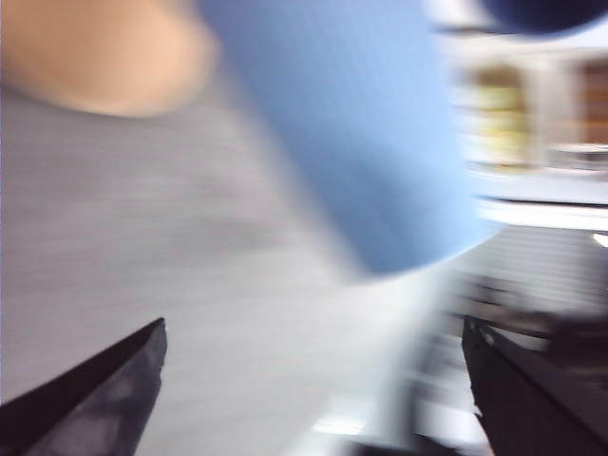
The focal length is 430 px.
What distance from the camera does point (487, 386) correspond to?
0.354 feet

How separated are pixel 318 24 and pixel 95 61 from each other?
0.127 metres

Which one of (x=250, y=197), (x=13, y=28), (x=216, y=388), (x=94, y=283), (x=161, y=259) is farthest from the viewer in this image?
(x=250, y=197)

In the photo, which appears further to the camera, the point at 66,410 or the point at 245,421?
the point at 245,421

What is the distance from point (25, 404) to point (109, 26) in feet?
0.579

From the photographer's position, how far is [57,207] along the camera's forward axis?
0.194 meters

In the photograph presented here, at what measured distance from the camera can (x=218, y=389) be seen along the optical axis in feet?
1.026

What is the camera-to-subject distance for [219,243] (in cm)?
30.6

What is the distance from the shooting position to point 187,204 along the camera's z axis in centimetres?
27.2

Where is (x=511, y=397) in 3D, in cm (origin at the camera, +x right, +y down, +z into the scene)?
(4.4, 3.8, 9.8)

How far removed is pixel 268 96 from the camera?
12.8 centimetres

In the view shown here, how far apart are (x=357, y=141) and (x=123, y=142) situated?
0.476 ft

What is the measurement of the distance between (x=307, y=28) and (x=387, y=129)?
38mm

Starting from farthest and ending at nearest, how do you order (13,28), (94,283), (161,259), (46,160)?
1. (161,259)
2. (94,283)
3. (46,160)
4. (13,28)

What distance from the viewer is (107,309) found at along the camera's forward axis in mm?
222

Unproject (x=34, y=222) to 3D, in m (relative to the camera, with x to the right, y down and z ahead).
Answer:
(-0.120, -0.002, 0.185)

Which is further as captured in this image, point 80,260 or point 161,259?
point 161,259

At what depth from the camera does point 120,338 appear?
23.0 cm

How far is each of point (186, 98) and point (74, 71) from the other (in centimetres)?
8.5

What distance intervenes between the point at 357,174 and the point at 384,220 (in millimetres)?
19

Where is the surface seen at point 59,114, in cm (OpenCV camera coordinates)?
(-11.4, -5.0, 19.2)

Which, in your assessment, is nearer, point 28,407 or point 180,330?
point 28,407

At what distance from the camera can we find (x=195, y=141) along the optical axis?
0.276 m
